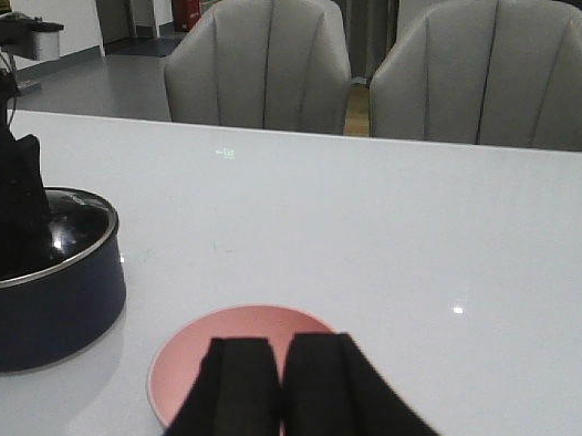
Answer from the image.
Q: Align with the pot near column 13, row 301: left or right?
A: left
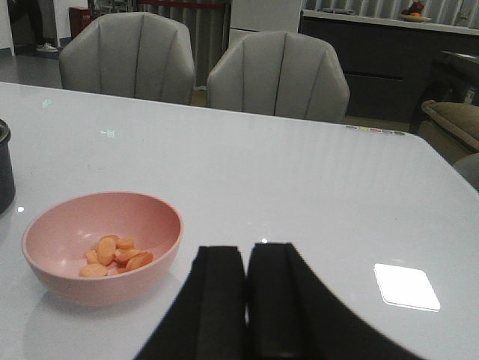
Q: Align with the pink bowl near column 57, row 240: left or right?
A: left
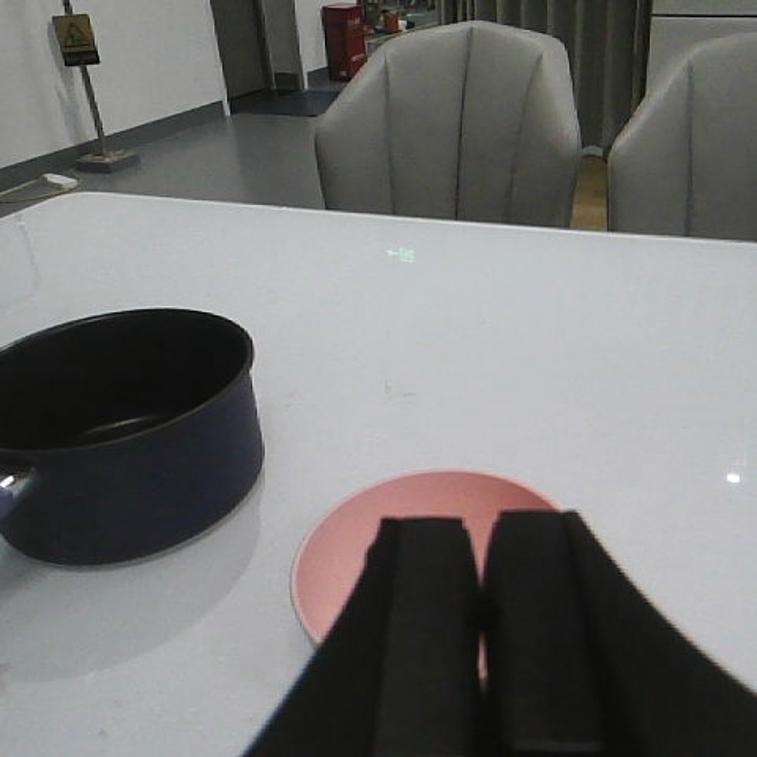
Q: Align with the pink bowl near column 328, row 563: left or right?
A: left
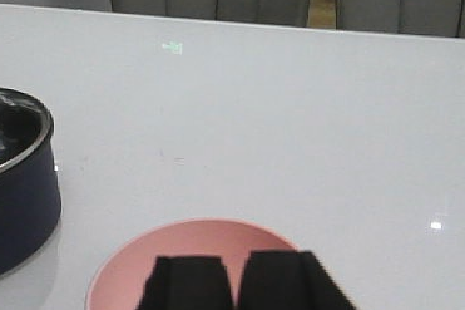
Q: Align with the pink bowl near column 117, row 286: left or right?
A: left
